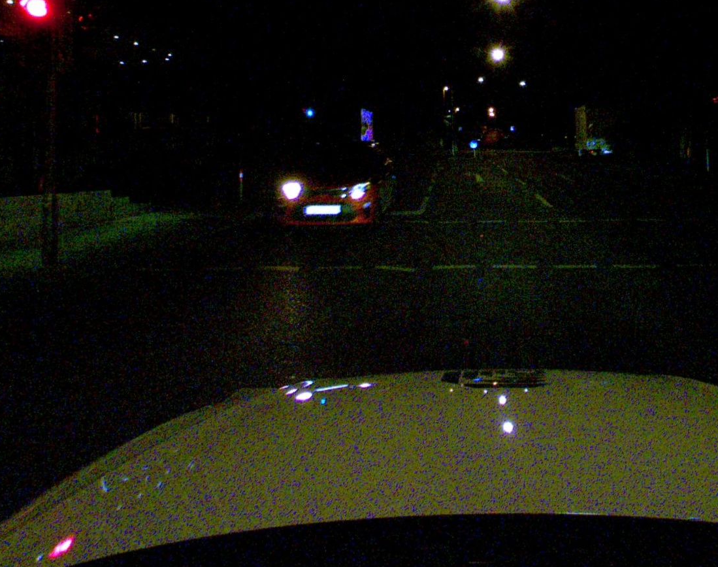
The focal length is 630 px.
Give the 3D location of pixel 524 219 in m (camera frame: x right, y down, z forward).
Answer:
(2.93, -1.02, 11.11)

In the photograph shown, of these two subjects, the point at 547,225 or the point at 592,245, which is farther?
the point at 547,225

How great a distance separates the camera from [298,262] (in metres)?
8.21

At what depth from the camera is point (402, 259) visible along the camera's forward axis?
820 cm

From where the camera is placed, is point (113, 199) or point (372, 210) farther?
point (113, 199)

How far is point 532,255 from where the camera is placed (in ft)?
25.9

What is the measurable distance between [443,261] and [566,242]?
7.03 feet

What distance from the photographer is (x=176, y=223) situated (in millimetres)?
11766

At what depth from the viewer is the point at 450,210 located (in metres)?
13.1

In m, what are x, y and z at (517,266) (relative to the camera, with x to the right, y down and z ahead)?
(1.81, -0.15, 7.27)

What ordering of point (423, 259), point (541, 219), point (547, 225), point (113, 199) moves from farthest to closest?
point (113, 199) → point (541, 219) → point (547, 225) → point (423, 259)

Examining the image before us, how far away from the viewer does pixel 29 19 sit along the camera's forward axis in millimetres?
9135

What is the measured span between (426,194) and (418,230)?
19.8 ft

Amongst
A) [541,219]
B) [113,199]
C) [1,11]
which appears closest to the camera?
[1,11]

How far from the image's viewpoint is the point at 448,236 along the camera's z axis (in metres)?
9.68

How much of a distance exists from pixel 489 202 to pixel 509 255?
6.67 metres

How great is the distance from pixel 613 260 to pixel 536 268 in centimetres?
102

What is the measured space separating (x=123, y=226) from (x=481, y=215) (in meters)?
6.13

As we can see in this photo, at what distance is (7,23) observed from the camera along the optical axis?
30.7 feet

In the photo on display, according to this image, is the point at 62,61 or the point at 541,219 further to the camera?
the point at 541,219

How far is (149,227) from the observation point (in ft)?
37.2

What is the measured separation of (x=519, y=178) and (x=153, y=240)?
557 inches

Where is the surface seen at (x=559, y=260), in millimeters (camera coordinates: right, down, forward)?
(2397, -214, 7526)
